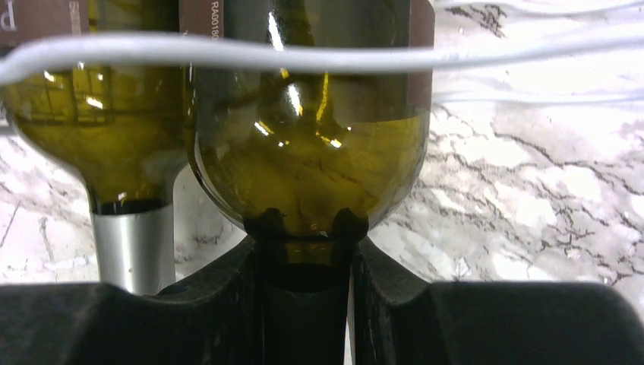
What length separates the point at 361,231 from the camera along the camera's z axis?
10.4 centimetres

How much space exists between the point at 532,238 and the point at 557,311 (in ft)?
0.523

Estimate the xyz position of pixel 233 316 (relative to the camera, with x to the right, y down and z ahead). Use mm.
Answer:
(-22, 32, 80)

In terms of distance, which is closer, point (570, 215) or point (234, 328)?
point (234, 328)

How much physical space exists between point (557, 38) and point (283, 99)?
146 mm

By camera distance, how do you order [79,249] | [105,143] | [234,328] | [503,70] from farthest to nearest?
[79,249], [503,70], [105,143], [234,328]

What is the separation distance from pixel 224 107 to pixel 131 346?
6.2cm

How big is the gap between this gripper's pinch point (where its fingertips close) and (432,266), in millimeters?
71

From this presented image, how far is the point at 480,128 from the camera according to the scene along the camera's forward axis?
162mm

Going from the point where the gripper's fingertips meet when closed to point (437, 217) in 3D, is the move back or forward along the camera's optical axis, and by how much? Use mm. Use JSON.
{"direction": "forward", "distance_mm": 20}

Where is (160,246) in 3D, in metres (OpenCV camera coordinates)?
(-0.063, 0.024, 0.127)

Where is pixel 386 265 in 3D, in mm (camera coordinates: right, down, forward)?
(17, 22, 91)

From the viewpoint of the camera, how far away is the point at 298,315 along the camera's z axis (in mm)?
105

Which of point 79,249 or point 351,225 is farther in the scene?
point 79,249

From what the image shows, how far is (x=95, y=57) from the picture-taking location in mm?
92

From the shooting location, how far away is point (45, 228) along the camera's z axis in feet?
0.613

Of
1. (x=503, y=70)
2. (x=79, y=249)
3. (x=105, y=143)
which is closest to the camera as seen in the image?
(x=105, y=143)

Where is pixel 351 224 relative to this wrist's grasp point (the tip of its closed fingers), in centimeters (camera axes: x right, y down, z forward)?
(1.3, -0.7, -5.1)

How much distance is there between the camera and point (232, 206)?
3.81 inches

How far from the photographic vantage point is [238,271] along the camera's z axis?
0.289ft

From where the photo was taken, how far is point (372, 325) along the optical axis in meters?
0.075

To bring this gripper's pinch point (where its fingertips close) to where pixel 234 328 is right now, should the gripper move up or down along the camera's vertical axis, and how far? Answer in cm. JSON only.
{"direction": "down", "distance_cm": 1.7}

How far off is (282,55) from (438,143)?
0.106 metres

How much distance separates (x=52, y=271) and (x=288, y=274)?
0.565 feet

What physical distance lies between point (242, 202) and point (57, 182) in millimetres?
154

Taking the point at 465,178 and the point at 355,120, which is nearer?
the point at 355,120

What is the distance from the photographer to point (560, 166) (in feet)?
0.530
